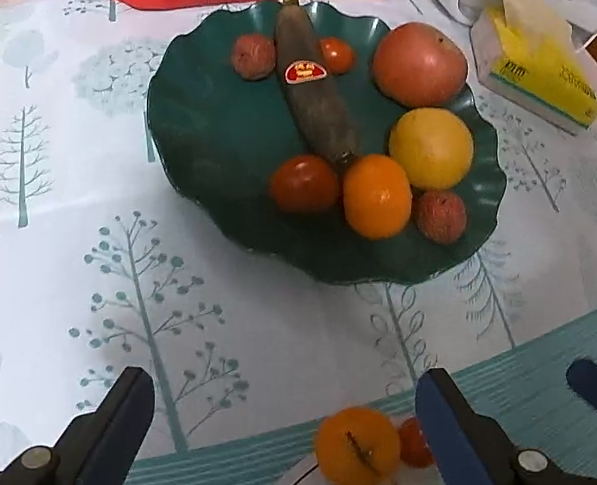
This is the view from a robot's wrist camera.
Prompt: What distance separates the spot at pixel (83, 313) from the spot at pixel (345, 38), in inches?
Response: 11.0 in

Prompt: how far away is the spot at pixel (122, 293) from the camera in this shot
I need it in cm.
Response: 19.8 cm

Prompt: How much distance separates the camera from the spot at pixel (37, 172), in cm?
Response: 21.4 cm

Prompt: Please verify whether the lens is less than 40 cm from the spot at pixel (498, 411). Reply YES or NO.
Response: YES

